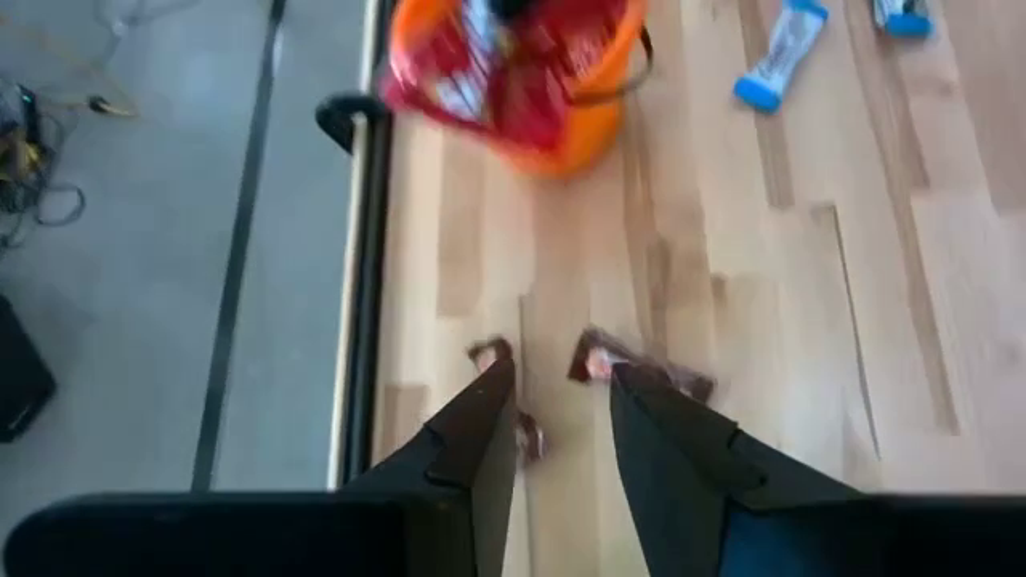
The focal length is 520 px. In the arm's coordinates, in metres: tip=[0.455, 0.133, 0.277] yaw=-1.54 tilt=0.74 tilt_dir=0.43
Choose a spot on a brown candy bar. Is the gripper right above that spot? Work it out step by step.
Brown candy bar: pixel (600, 351)
Going straight down, the gripper lands at: (671, 440)
Offset right in the image ≈ -0.040 m
Offset up in the image ≈ 0.059 m
Image right, in the arm's axes = (cos(yaw), sin(yaw)) = (cos(-1.54), sin(-1.54)) = (0.031, -1.000)
Image up, in the arm's axes = (-sin(yaw), cos(yaw)) = (1.000, 0.031)
Move = offset right × image right + offset up × image up = -0.040 × (0.031, -1.000) + 0.059 × (1.000, 0.031) = (0.058, 0.042) m
Target = tip + move = (0.455, 0.133) + (0.058, 0.042) = (0.513, 0.175) m
Distance to move = √(0.058² + 0.042²) = 0.072 m
Lined up (within 0.02 m)? 0.072 ≥ 0.02, so no
